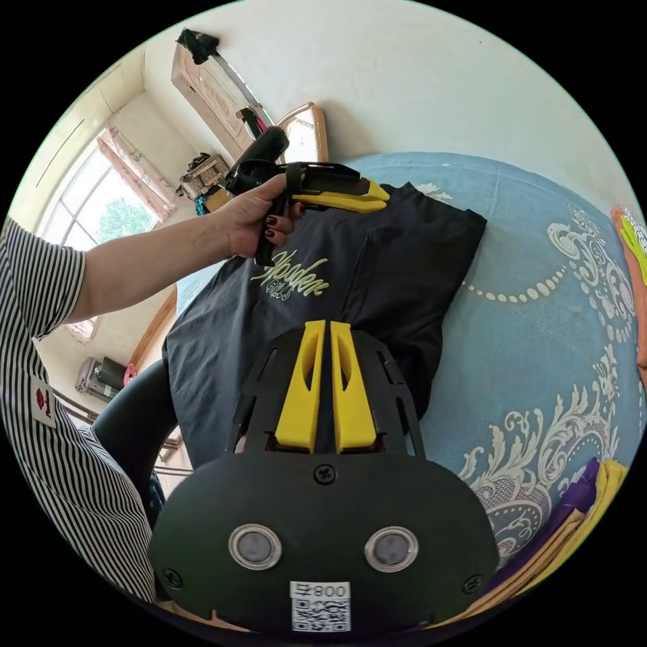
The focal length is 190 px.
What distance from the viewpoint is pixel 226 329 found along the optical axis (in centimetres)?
47.3

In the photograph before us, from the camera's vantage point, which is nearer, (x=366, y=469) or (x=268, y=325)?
(x=366, y=469)

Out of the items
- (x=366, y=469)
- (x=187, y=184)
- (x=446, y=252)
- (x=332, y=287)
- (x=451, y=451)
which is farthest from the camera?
(x=187, y=184)

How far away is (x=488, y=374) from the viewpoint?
0.188 m

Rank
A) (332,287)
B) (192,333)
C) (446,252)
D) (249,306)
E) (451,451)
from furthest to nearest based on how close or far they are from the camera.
(192,333)
(249,306)
(332,287)
(446,252)
(451,451)

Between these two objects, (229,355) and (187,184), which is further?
(187,184)

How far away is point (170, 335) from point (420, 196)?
3.154 ft

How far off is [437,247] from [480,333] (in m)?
0.180

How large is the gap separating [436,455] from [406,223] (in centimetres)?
45.5

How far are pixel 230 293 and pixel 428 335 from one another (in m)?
0.577

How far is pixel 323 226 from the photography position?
0.541m

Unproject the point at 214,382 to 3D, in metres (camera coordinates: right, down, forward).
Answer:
(-0.260, 0.125, 0.386)

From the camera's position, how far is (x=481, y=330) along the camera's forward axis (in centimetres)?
21.8

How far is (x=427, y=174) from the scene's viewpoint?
47.8 cm

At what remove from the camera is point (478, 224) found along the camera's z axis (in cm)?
29.0

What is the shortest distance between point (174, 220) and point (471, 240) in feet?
15.638

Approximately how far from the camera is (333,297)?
36.5 centimetres

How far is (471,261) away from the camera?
26.8 cm

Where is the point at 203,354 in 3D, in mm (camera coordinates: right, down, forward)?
(-344, 73, 464)

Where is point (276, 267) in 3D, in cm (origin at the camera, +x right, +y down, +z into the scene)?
(-14.6, -18.0, 53.0)

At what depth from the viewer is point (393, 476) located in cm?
4.4

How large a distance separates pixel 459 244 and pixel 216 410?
1.931 feet
